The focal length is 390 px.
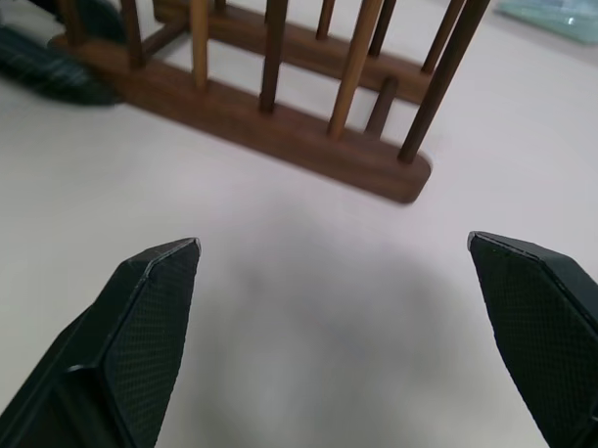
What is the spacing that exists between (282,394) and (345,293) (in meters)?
0.045

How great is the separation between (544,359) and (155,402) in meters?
0.073

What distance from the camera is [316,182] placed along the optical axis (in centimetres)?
19.1

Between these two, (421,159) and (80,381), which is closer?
(80,381)

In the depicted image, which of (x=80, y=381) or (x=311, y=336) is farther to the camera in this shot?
(x=311, y=336)

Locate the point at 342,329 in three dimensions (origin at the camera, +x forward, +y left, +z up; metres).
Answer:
(0.138, -0.015, -0.038)

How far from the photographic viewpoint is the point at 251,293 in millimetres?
140

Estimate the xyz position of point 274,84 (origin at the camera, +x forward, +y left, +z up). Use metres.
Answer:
(0.181, 0.011, 0.065)

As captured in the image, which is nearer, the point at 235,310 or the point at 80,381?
the point at 80,381

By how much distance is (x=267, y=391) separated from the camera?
4.75 inches

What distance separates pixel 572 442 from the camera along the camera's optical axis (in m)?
0.064

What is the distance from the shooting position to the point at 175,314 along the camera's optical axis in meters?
0.084

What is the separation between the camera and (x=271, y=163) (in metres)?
0.195

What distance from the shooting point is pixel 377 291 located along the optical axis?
15.0cm

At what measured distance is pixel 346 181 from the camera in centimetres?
19.2

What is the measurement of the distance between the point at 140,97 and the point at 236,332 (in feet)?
0.462

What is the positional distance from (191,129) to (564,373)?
0.616 feet

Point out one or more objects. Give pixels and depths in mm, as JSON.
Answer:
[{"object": "rack", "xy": [272, 111], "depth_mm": 192}]
